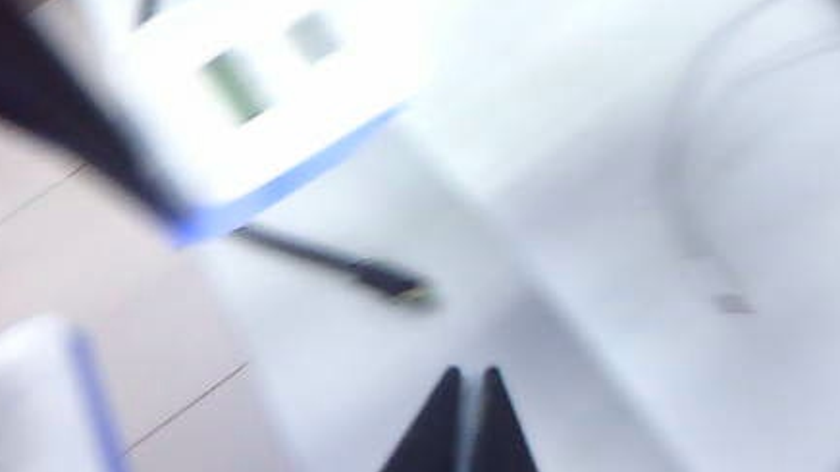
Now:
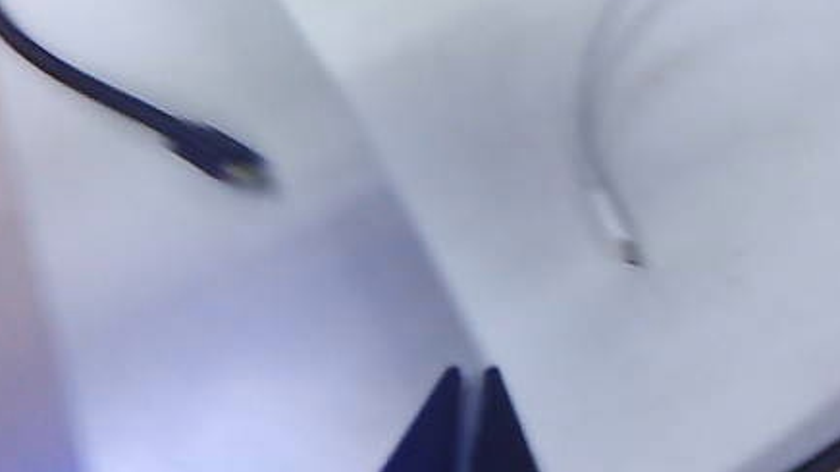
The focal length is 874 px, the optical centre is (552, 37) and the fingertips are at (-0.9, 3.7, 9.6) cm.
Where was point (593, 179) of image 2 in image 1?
[696, 250]
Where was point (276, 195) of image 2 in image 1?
[444, 310]
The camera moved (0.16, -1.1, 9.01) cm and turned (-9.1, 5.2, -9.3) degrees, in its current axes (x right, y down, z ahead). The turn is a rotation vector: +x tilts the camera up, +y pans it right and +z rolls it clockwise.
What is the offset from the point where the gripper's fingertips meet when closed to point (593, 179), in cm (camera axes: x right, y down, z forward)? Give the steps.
In image 1: (696, 250)
Lens distortion: small
With the camera's turn undone = (696, 250) rotated by (9.1, -5.2, 9.3) degrees = (589, 120)
Disparity in y = 120 − 179 = -59 px
Pixels from centre = 120 − 37 = 83 px
Depth = (focal length × move down − pixels from centre × move ahead) ÷ disparity = (874 × (-1.1) − 83 × 9.01) ÷ (-59) = (-961.4 − 747.83) ÷ (-59) = -1709.23 ÷ (-59) = 29.0 cm
Right of the camera = (x − centre x) × depth ÷ focal length = (593 − 552) × 29.0 ÷ 874 = 1.4 cm
Down from the camera = (y − centre y) × depth ÷ focal length = (179 − 37) × 29.0 ÷ 874 = 4.7 cm
Offset = (right, down, depth) − fingertips = (1.4, 4.7, 29.0) − (-0.9, 3.7, 9.6) = (2.3, 1.0, 19.4) cm
Between the fingers? no
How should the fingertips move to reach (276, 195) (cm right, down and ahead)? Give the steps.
In image 1: (444, 310)
Lens distortion: small
With the camera's turn undone = (444, 310) rotated by (9.1, -5.2, 9.3) degrees = (336, 141)
Disparity in x = 336 − 276 = 60 px
Pixels from centre = 336 − 552 = -216 px
Depth = (focal length × move right − pixels from centre × move ahead) ÷ disparity = (874 × 0.16 − (-216) × 9.01) ÷ 60 = (139.84 − (-1946.16)) ÷ 60 = 2086 ÷ 60 = 34.8 cm
Right of the camera = (x − centre x) × depth ÷ focal length = (276 − 552) × 34.8 ÷ 874 = -11.0 cm
Down from the camera = (y − centre y) × depth ÷ focal length = (195 − 37) × 34.8 ÷ 874 = 6.3 cm
Offset = (right, down, depth) − fingertips = (-11.0, 6.3, 34.8) − (-0.9, 3.7, 9.6) = (-10.1, 2.6, 25.2) cm
Between the fingers? no
